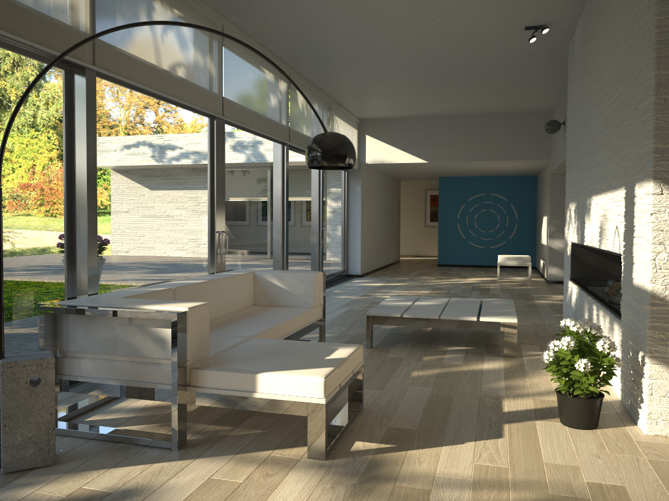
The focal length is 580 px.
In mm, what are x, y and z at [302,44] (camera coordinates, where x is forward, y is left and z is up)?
(6440, 352, 2216)

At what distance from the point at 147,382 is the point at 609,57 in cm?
365

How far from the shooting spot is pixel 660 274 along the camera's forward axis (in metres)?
2.89

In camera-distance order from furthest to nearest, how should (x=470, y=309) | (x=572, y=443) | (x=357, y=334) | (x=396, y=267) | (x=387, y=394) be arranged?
(x=396, y=267), (x=357, y=334), (x=470, y=309), (x=387, y=394), (x=572, y=443)

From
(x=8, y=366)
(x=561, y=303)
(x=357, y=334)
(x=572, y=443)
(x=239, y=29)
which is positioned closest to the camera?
(x=8, y=366)

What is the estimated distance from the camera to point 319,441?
2.59 m

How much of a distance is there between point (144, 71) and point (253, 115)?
2037 mm

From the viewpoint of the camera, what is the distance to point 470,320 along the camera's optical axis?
467 cm

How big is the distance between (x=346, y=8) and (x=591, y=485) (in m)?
4.46

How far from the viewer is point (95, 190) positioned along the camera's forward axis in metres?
3.91

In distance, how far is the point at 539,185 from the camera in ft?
42.4

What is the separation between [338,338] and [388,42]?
331 cm

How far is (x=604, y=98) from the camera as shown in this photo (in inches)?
165

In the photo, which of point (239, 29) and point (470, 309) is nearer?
point (470, 309)

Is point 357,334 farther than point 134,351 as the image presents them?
Yes

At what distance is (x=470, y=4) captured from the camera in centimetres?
524

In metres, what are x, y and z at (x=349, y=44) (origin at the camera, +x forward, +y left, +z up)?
(6.46, -0.16, 2.21)

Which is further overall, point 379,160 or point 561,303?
point 379,160

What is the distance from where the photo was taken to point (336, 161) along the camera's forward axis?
10.2 feet

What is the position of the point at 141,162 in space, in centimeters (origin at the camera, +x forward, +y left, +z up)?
(449, 150, 62)

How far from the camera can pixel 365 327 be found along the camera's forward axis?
5.91 meters

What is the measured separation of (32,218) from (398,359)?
2755 millimetres

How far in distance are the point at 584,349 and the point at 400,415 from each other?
3.37ft
